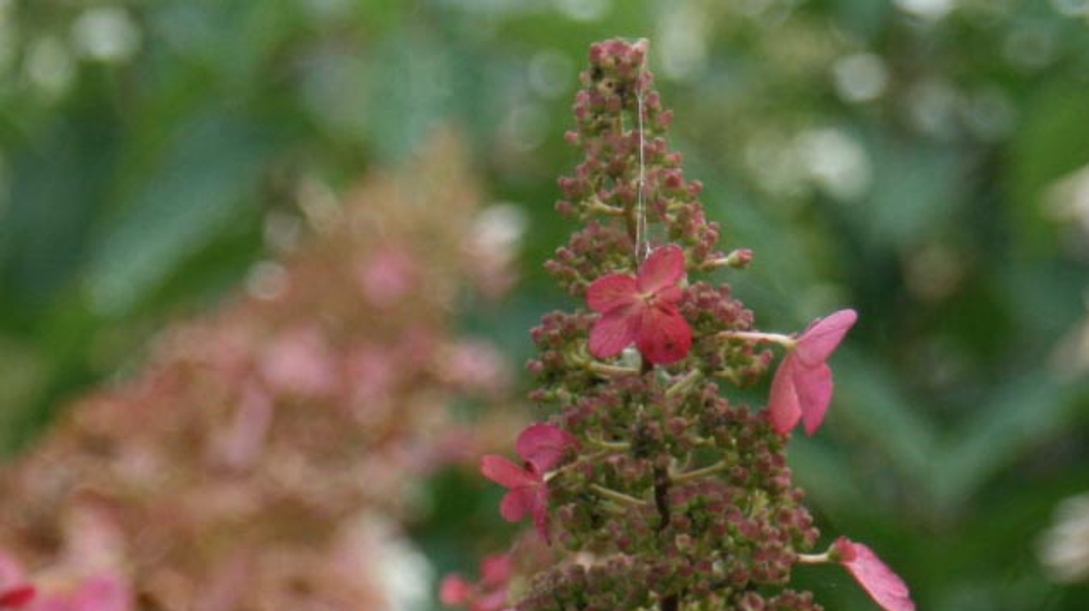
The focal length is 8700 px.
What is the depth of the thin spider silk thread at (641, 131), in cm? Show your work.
Edge pixels: (641, 39), (641, 264)
Real span ≈ 3.8 cm
Span in pixels = 264 - 39 = 225 px
Distance from the camera = focal length · real span / span in pixels = 8700 · 3.8 / 225 = 146.9 cm
